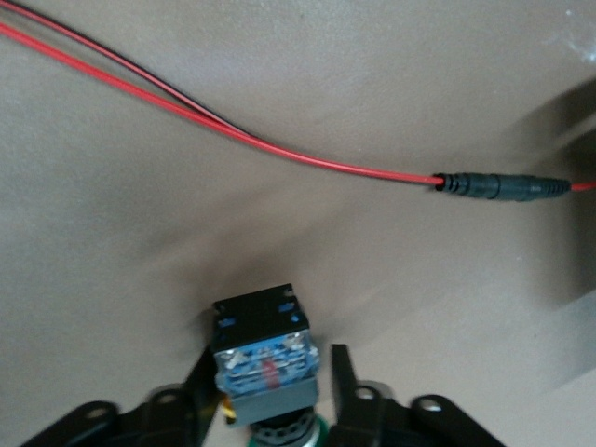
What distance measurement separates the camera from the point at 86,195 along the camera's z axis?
0.115 m

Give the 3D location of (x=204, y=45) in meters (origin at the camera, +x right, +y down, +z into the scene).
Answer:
(-0.028, -0.054, 0.105)

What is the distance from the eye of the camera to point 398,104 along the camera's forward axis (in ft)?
0.414

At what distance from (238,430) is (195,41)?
17.2cm

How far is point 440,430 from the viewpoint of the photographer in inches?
3.77

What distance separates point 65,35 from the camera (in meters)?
0.097

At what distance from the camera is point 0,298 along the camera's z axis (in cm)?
12.3

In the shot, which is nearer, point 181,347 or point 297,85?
point 297,85

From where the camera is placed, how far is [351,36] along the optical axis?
0.113m

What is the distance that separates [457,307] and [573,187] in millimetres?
73

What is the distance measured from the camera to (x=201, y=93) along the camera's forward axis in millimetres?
110

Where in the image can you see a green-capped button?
(321, 435)

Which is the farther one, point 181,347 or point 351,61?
point 181,347

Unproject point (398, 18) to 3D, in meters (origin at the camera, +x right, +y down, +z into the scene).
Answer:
(0.031, -0.067, 0.114)

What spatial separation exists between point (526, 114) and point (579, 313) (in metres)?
0.131

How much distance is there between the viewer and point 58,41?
97mm

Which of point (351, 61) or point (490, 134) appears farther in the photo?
point (490, 134)

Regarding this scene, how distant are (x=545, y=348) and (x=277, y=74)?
0.700ft
